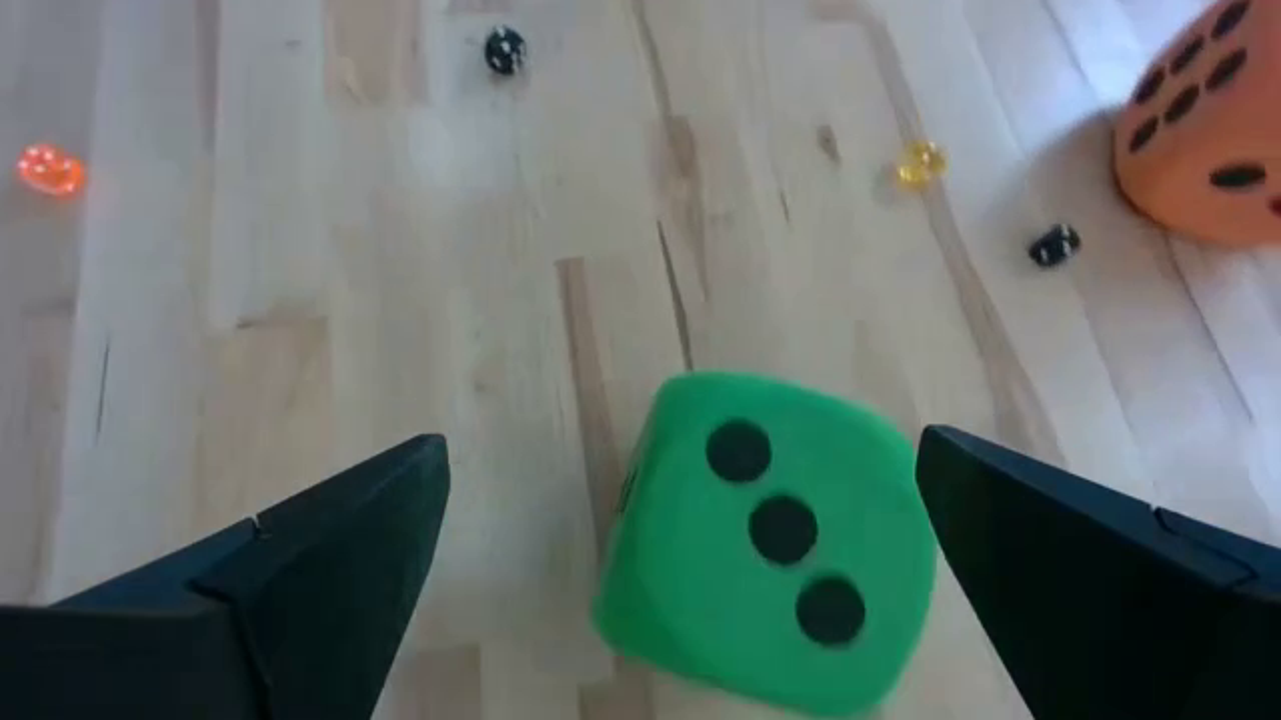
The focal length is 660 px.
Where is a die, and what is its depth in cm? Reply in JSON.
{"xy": [767, 541], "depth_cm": 15.8}
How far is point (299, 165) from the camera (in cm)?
26.5
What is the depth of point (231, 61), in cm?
27.8
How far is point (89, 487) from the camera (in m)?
0.22
